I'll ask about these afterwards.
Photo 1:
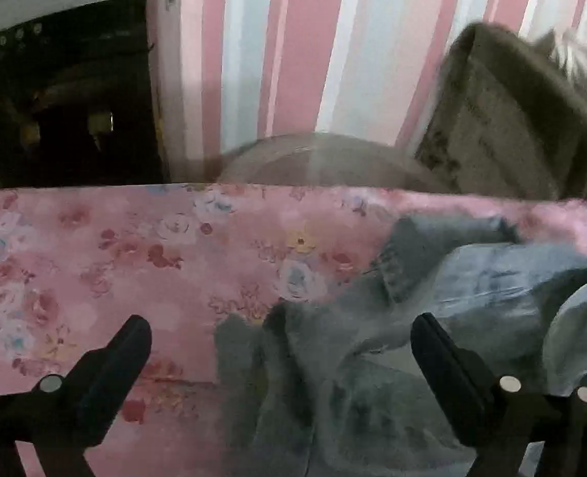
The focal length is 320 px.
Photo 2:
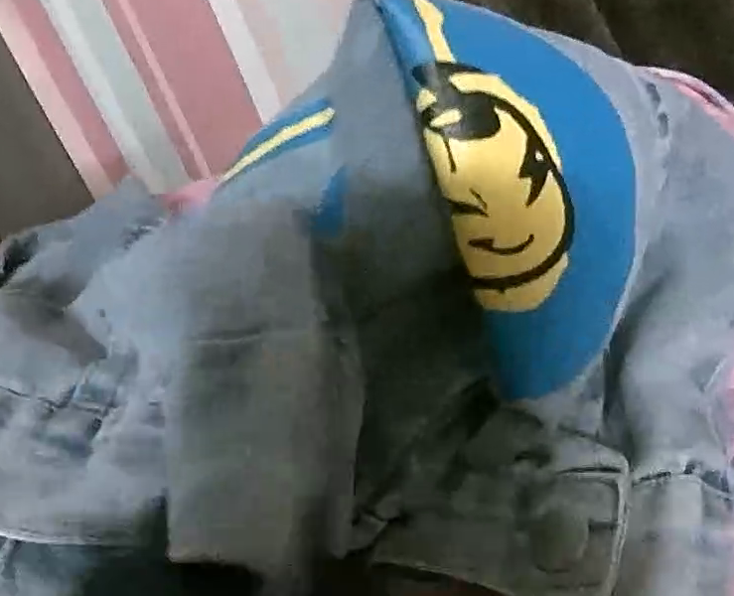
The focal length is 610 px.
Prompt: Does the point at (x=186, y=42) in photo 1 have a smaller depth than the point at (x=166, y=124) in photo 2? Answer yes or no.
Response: yes

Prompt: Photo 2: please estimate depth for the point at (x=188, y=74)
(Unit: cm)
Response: 84.1 cm

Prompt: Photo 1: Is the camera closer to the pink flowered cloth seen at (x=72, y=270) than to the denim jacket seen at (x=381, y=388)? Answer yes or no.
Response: no

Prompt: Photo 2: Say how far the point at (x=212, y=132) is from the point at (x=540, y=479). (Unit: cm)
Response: 85.8 cm

